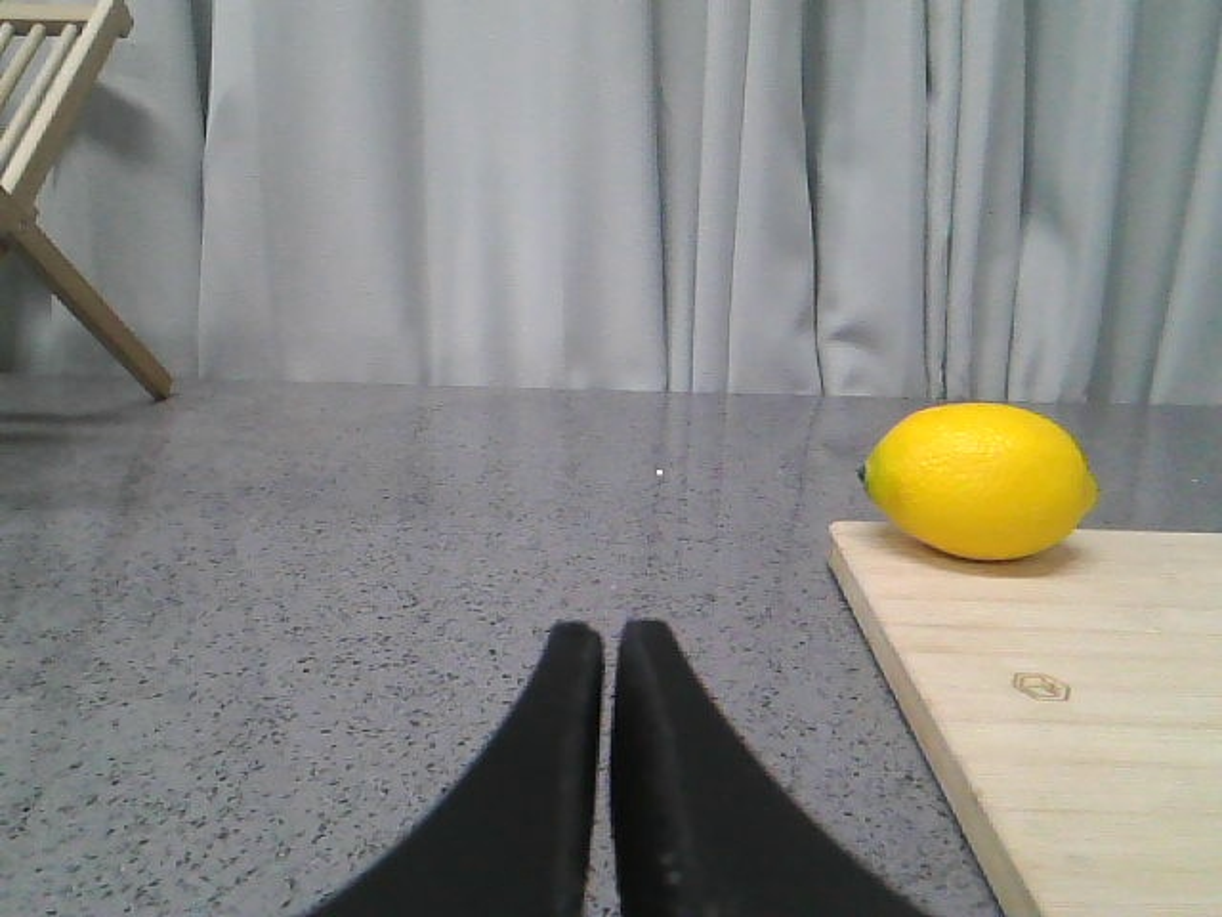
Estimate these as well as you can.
- the small logo camera depth: 11.8 in
- the lemon physical width: 2.5 in
- the lemon range from camera: 14.4 in
